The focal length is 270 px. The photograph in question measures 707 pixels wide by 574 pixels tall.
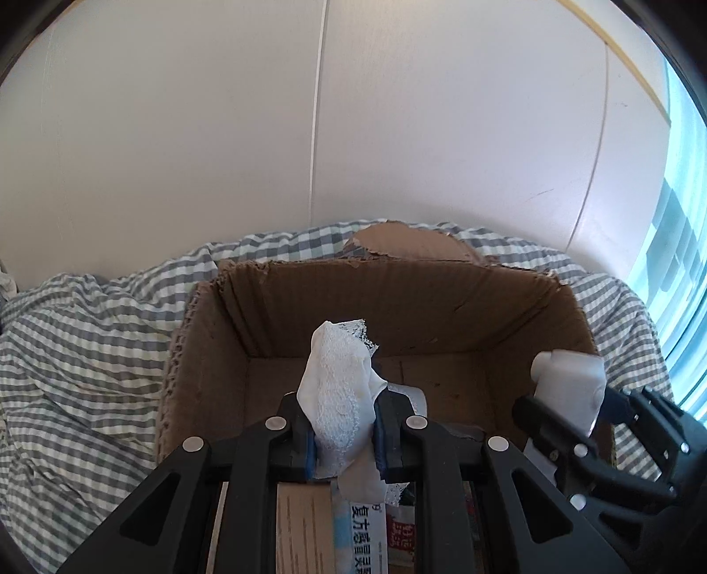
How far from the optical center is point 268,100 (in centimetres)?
19.4

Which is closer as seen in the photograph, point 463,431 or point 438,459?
point 438,459

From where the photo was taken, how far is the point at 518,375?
219mm

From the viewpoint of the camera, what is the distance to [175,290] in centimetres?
21.6

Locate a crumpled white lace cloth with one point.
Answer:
[338, 393]

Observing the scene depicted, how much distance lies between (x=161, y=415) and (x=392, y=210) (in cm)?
27.6

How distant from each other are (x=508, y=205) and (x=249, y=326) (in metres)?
0.32

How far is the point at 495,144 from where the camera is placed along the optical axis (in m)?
0.23

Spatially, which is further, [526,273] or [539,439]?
[526,273]

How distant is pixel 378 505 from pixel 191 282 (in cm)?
23.6

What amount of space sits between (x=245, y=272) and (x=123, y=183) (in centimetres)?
24.4

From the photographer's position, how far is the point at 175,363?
0.363 ft

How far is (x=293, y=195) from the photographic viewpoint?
0.26 meters

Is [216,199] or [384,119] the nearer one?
[384,119]

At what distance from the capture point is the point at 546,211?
285mm

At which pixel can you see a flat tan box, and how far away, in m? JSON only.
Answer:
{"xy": [303, 530], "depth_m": 0.092}

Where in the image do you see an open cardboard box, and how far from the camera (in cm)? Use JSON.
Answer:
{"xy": [398, 300], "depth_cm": 18.3}

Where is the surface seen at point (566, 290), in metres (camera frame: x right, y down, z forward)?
(0.176, -0.009, 0.163)

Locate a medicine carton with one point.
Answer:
[363, 539]

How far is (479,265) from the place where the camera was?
0.520ft

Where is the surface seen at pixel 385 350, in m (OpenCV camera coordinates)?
(0.040, 0.046, 0.256)
